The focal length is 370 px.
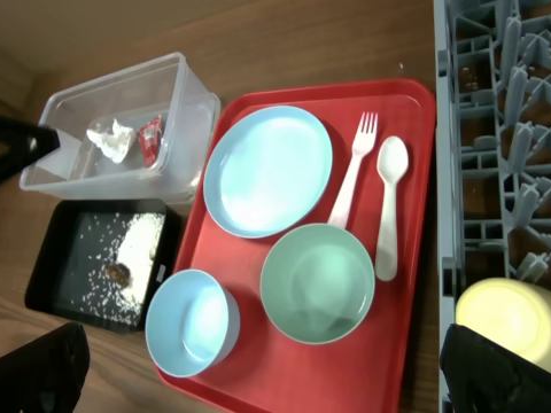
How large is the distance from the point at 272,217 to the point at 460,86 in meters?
0.261

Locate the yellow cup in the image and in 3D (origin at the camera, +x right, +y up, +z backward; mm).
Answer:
(522, 327), at (154, -76, -235)

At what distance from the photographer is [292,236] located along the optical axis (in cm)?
40.2

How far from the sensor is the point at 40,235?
2.265 ft

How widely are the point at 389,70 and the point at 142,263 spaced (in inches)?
16.94

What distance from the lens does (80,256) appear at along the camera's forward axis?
615 millimetres

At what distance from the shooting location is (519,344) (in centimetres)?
23.3

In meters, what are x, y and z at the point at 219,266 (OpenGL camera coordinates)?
(-0.073, -0.078, -0.484)

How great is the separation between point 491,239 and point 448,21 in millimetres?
213

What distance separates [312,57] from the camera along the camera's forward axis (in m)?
0.541

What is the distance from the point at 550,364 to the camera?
238 millimetres

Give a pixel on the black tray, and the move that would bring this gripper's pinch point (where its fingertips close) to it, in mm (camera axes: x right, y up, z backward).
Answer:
(74, 270), offset (-335, -72, -516)

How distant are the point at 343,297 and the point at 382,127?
0.204m

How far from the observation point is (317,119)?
494 mm

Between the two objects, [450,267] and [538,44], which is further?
[538,44]

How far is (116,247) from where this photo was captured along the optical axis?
582 mm

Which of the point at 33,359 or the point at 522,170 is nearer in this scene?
the point at 33,359

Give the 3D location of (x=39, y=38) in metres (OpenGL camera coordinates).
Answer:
(-0.527, 0.376, -0.808)

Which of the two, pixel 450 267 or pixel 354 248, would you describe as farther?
pixel 354 248
